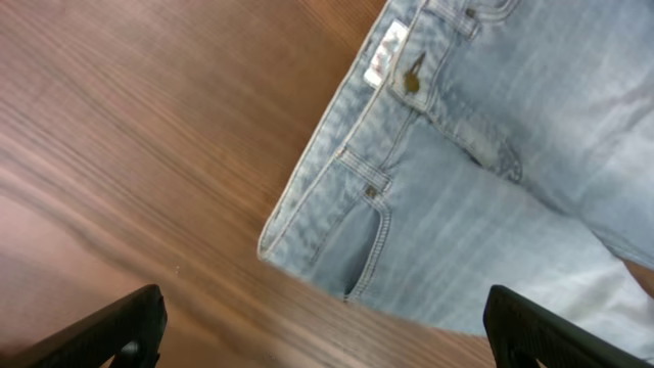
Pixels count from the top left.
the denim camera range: 12.3 in
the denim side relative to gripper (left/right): Right
